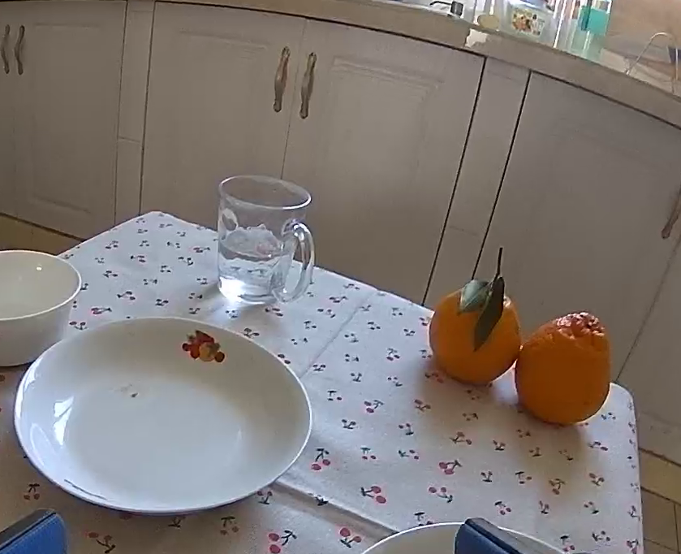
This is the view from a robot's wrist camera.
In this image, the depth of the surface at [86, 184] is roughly 150.8 centimeters.
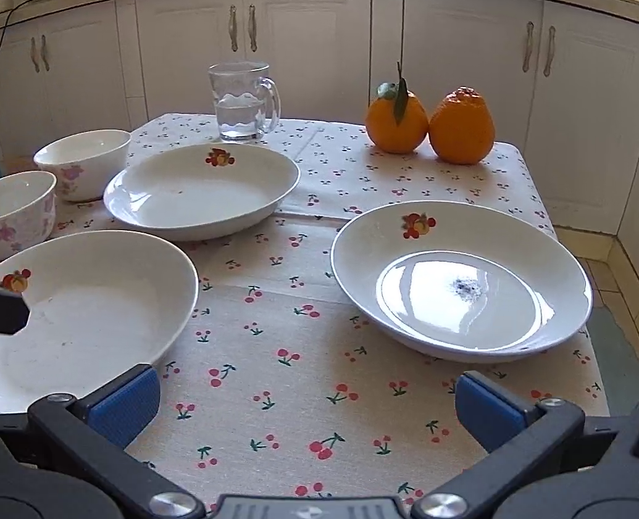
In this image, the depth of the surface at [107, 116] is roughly 146.4 centimeters.
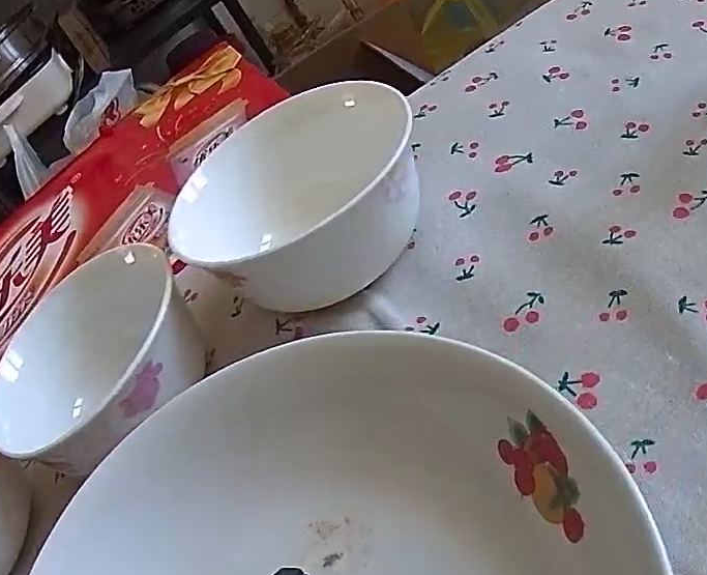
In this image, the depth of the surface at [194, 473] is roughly 18.7 centimeters.
